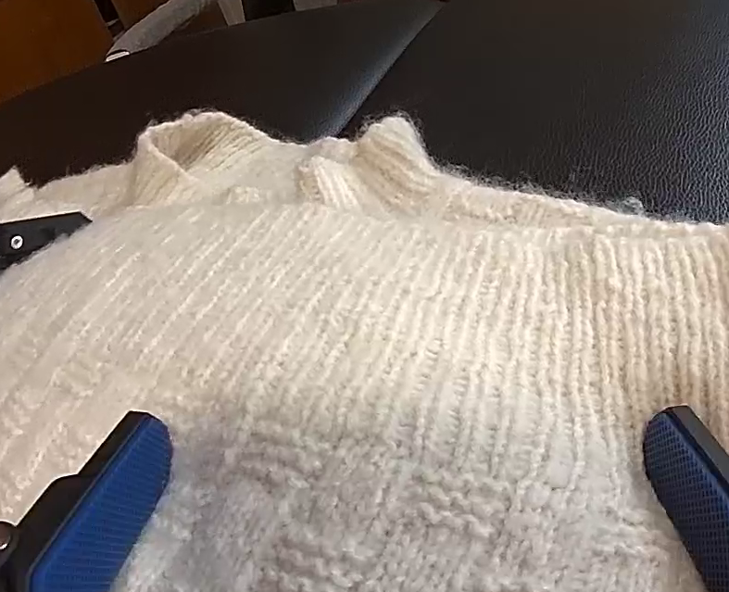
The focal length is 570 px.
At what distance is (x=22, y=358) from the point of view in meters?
0.159

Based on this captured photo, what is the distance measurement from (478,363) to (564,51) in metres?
0.216

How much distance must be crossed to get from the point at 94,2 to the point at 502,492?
1.382 metres

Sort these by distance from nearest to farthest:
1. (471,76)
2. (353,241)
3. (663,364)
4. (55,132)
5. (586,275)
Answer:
(663,364) < (586,275) < (353,241) < (471,76) < (55,132)

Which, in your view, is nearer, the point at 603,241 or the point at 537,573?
the point at 537,573

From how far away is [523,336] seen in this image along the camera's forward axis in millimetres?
125

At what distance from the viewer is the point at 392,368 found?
124 mm

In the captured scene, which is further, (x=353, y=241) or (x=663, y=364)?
(x=353, y=241)

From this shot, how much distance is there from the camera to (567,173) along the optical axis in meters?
0.200

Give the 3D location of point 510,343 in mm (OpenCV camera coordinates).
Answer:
(32, 11, 123)

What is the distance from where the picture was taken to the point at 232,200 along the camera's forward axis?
0.202 meters

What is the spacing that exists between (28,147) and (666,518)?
581 mm

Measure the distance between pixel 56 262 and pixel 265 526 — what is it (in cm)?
14.8

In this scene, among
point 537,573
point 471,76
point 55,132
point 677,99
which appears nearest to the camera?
point 537,573

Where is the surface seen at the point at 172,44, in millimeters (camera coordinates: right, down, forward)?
(-205, -257, 529)

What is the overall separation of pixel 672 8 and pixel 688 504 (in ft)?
0.971

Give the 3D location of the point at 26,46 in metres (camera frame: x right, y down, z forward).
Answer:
(-0.730, -0.501, 0.967)

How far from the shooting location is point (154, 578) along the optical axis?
0.318 feet

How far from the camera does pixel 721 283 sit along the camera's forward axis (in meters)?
0.115

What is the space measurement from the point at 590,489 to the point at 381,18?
36.2 cm

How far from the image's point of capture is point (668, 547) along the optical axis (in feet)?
0.288

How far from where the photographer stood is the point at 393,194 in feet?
0.601
